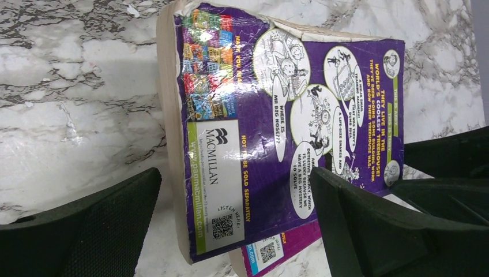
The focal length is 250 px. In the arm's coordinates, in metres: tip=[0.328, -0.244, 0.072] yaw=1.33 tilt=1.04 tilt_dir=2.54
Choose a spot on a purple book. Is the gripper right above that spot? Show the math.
Purple book: pixel (288, 89)
Going straight down, the gripper lands at: (234, 172)
Gap right in the image ≈ 0.027 m
Gap up in the image ≈ 0.050 m
Image right, in the arm's axes = (cos(yaw), sin(yaw)) = (cos(1.33), sin(1.33)) = (0.238, 0.971)
Image up, in the arm's axes = (-sin(yaw), cos(yaw)) = (-0.971, 0.238)
Move = gap right × image right + gap up × image up = 0.027 × (0.238, 0.971) + 0.050 × (-0.971, 0.238) = (-0.042, 0.038) m
Goal = tip + move = (0.328, -0.244) + (-0.042, 0.038) = (0.286, -0.206) m
Length of the move = √((-0.042)² + 0.038²) = 0.057 m
Lined up (within 0.02 m)? 0.057 ≥ 0.02, so no
